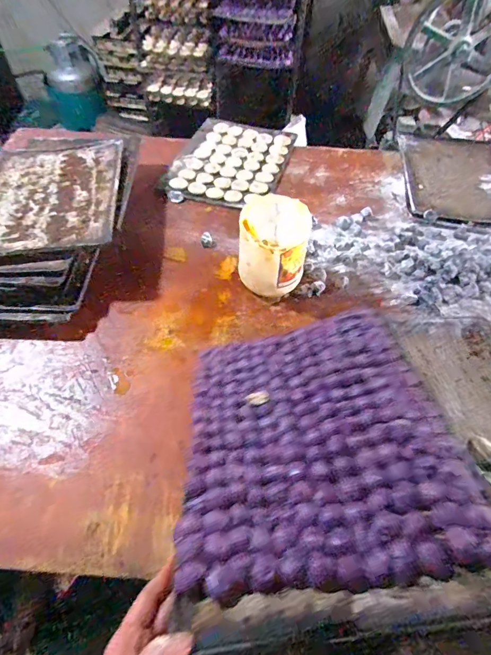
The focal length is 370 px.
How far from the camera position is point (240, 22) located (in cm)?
161.5

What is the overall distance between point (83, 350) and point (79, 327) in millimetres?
61

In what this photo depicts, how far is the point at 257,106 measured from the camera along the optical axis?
181.3 centimetres

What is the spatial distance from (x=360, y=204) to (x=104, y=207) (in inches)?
27.28

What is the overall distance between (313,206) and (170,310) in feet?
1.77

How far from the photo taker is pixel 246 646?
321mm

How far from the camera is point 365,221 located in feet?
3.33

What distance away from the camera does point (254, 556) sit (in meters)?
0.37

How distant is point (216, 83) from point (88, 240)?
141.5 centimetres

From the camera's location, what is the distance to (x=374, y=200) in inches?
42.14

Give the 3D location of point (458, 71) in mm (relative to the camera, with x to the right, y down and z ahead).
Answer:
(1019, -1218, 1784)

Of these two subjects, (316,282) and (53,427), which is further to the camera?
(316,282)

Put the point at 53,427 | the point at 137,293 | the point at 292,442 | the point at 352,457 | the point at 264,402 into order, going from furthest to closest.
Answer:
the point at 137,293
the point at 53,427
the point at 264,402
the point at 292,442
the point at 352,457

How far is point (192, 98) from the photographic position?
71.17 inches

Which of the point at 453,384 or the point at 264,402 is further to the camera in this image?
the point at 453,384

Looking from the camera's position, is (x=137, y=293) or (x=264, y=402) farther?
(x=137, y=293)

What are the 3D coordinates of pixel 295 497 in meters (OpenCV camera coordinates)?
(0.056, 0.189, 0.417)

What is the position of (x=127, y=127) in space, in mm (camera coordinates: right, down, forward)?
(-663, -1124, 2100)

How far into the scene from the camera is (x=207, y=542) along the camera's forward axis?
381mm

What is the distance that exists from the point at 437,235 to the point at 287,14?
1308 mm

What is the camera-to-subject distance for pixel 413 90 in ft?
6.18

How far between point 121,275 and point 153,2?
1501 mm

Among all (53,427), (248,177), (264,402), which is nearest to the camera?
(264,402)
